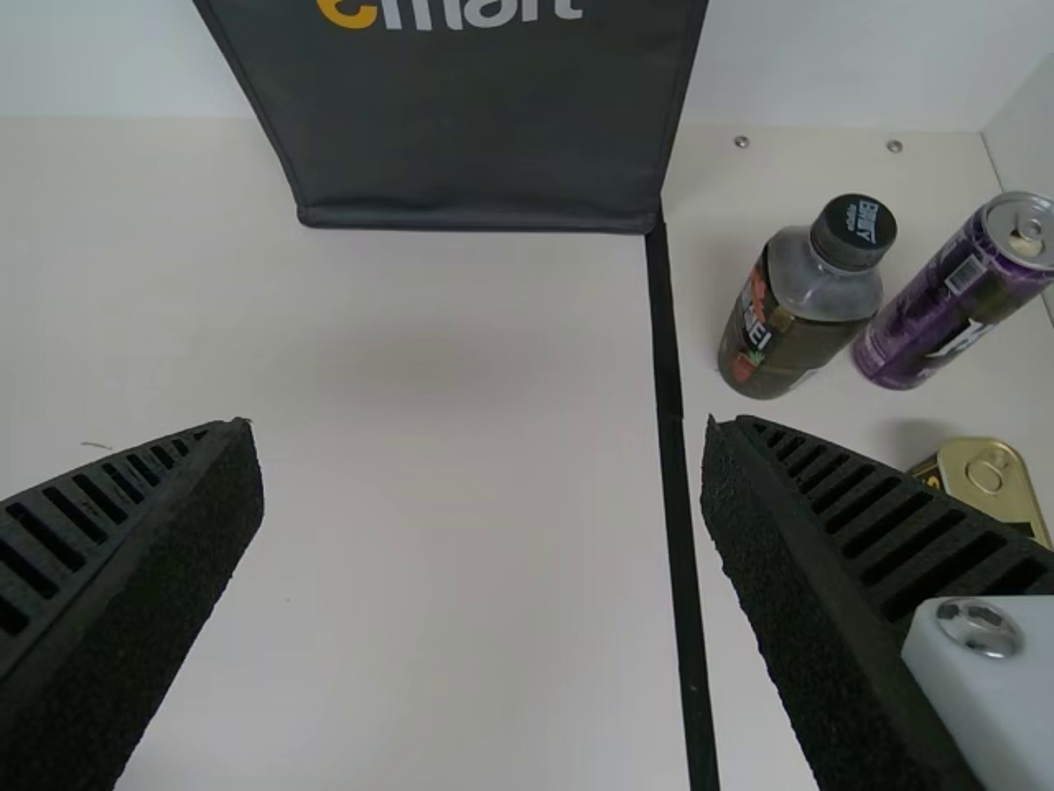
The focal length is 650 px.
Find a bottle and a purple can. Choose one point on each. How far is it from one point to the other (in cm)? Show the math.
Bottle: at (811, 295), depth ≈ 37.0 cm
Purple can: at (997, 262), depth ≈ 36.1 cm
Offset across the image ≈ 10.4 cm
Depth offset = 37.0 − 36.1 = 0.9 cm
Distance = √(offset across the image² + depth offset²) = √(10.4² + 0.9²) = 10.4 cm
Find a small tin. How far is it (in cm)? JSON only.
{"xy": [982, 473], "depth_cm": 41.3}
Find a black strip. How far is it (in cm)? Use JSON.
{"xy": [661, 289], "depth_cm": 52.4}
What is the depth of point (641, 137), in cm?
46.1
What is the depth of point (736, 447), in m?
0.101
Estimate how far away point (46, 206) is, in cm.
55.0
